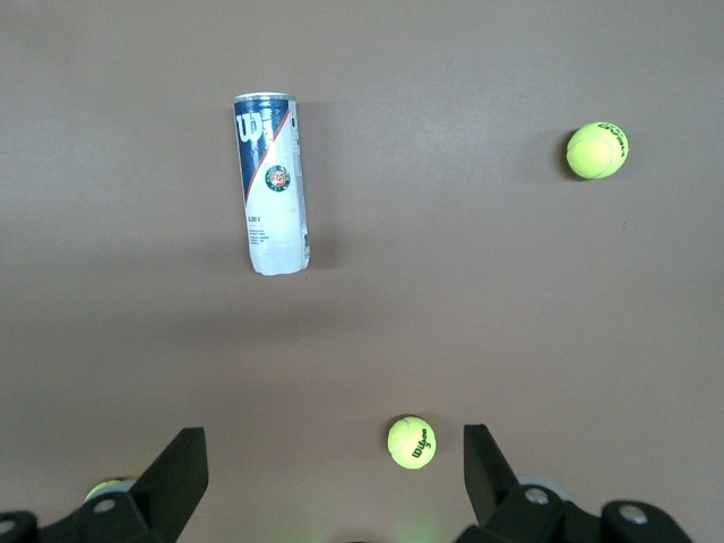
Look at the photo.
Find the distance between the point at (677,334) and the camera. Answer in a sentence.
The estimated depth of the point at (677,334) from the camera is 0.61 m.
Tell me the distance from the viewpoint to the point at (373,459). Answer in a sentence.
From the lens, the point at (373,459) is about 0.66 m away.
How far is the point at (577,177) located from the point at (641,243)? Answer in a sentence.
The Euclidean distance from the point at (577,177) to the point at (641,243) measures 0.13 m.
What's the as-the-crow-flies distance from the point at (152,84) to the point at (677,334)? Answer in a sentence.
As the crow flies, the point at (152,84) to the point at (677,334) is 0.78 m.
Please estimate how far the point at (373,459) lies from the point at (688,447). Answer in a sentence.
The distance from the point at (373,459) to the point at (688,447) is 0.47 m.
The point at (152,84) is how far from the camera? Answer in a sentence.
From the lens, the point at (152,84) is about 0.55 m away.
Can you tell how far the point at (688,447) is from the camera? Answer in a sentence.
In camera coordinates, the point at (688,447) has a depth of 0.64 m.
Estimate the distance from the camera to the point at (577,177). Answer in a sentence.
The point at (577,177) sits 0.57 m from the camera.
